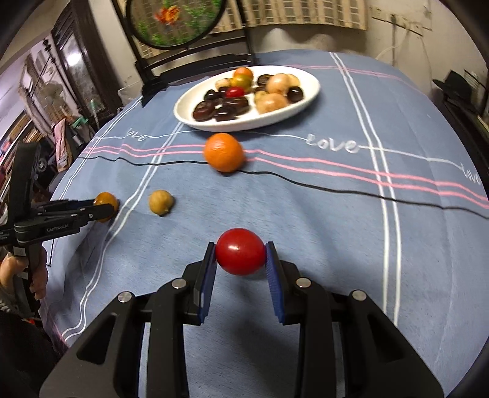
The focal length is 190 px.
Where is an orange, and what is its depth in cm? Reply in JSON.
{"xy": [223, 151], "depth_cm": 18.9}
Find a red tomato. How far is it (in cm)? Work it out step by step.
Pixel: (240, 250)
Opposite edges: (215, 251), (265, 251)
Size in pixels = 265 − 215 = 50 px
True size ≈ 3.0 cm
Depth = focal length × true size / size in pixels = 190 × 3.0 / 50 = 11.4 cm
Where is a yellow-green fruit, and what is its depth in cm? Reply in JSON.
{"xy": [162, 200], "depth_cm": 19.2}
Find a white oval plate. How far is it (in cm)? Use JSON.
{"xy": [252, 119], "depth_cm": 20.9}
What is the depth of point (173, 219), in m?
0.194
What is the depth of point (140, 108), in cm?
45.3
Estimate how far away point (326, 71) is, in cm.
31.2
